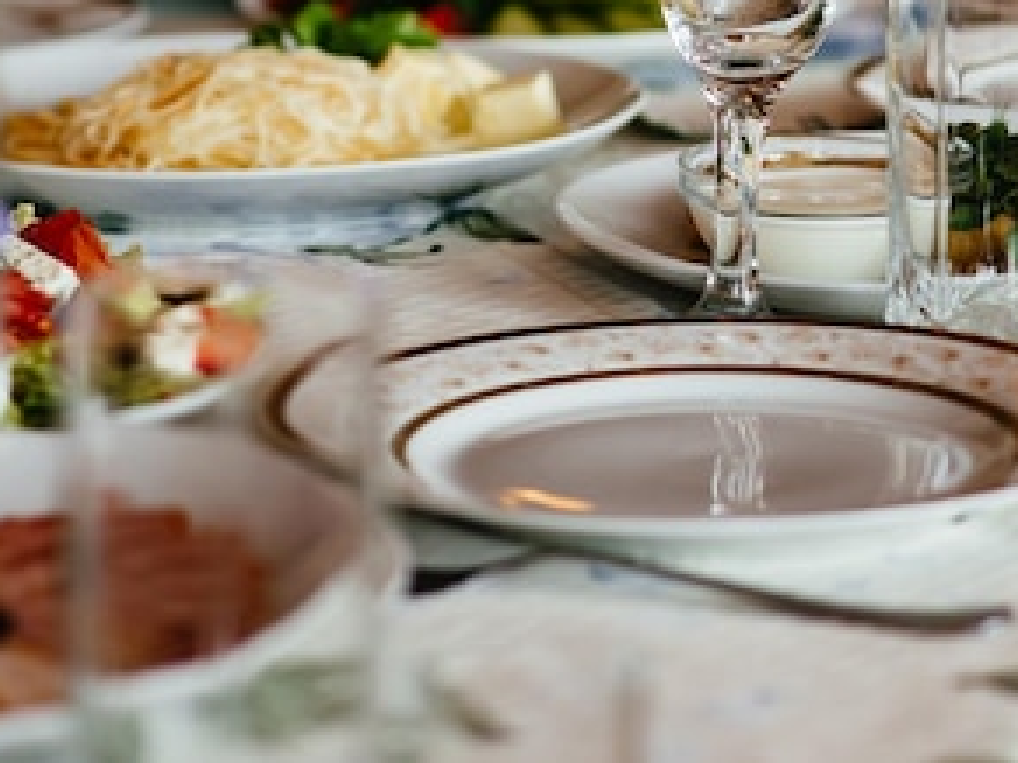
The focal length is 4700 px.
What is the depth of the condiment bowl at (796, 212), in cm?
147.8
